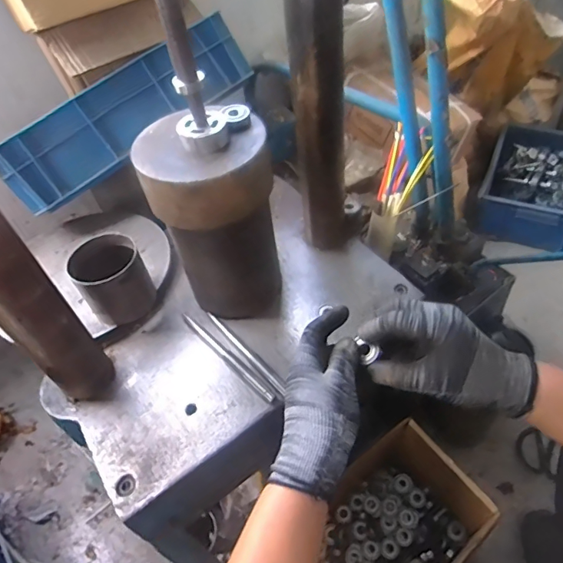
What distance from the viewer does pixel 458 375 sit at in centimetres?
41.1

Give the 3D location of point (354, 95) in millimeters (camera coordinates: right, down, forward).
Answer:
(129, -329, 780)

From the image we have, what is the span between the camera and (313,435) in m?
0.396

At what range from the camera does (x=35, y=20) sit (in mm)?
631

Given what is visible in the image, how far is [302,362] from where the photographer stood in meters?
0.435

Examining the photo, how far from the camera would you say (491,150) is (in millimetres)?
1316

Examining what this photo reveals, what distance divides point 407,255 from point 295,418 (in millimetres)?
469

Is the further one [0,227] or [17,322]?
[17,322]

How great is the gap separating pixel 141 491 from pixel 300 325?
0.871 feet

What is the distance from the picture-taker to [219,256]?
1.913ft

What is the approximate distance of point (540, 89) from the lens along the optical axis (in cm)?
128.6

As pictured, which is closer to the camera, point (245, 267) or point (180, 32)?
point (180, 32)

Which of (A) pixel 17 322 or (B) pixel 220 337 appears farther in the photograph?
(B) pixel 220 337

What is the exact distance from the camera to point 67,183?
724 millimetres

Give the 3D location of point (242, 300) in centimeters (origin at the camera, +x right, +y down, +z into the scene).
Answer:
(-5.3, 2.5, 63.3)

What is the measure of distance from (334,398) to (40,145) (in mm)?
580

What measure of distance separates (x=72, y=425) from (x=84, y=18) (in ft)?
1.895

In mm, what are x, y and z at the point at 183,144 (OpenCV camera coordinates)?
(-107, -150, 492)

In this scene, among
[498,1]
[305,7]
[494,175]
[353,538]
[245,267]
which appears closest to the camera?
[305,7]

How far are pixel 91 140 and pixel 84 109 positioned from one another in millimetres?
47

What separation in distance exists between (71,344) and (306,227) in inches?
14.42

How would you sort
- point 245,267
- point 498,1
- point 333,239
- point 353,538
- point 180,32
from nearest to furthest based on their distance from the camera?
point 180,32
point 245,267
point 333,239
point 353,538
point 498,1

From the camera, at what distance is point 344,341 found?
1.499 feet
